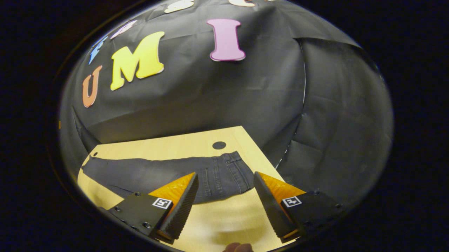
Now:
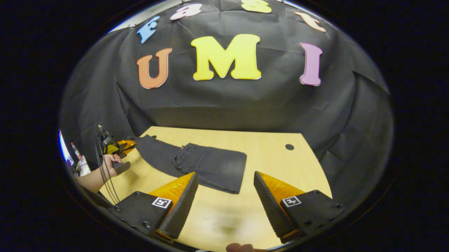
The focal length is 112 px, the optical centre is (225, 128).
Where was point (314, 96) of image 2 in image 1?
[242, 74]
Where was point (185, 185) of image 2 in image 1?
on the gripper
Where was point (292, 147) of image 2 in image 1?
[223, 145]
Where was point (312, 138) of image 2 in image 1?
[259, 129]
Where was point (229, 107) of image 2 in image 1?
[141, 111]
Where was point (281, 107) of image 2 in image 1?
[196, 96]
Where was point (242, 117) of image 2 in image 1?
[157, 119]
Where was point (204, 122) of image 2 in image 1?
[129, 133]
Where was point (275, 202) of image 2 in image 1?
on the gripper
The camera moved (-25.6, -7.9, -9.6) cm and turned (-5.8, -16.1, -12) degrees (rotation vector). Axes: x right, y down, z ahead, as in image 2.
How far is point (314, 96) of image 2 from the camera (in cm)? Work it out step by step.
Same point in image 1: (242, 74)
Lens distortion: too large to triangulate
Depth by eye ≈ 44.9 cm
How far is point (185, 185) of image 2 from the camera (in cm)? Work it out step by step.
Same point in image 1: it moves with the camera, so can't triangulate
Depth by eye ≈ 10.7 cm
